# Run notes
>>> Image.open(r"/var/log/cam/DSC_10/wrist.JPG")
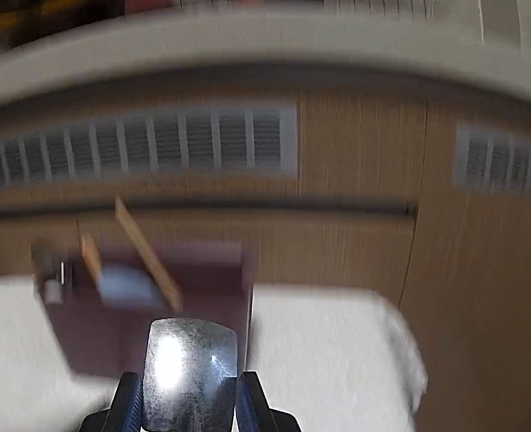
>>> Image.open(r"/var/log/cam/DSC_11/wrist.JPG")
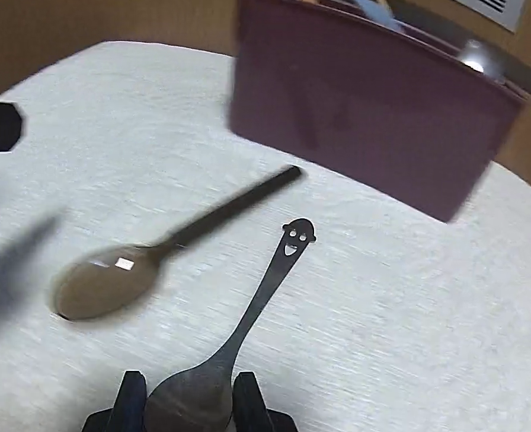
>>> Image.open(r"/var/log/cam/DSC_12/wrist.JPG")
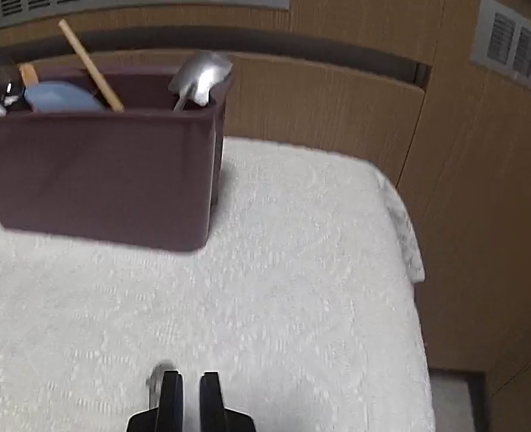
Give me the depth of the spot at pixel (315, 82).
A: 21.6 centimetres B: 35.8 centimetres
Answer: B: 35.8 centimetres
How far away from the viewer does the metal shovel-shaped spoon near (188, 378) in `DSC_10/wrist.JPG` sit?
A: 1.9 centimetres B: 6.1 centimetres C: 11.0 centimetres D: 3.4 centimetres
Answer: C: 11.0 centimetres
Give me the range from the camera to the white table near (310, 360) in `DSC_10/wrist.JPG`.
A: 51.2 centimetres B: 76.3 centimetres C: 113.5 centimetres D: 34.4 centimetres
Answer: D: 34.4 centimetres
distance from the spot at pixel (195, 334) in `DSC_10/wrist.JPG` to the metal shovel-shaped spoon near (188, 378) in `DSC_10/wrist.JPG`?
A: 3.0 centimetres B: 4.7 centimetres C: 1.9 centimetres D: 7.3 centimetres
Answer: C: 1.9 centimetres
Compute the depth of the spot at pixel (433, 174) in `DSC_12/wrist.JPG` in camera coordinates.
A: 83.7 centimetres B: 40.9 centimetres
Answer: B: 40.9 centimetres
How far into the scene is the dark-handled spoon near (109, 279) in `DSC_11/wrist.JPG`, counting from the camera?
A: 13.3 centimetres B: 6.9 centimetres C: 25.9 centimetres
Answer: A: 13.3 centimetres
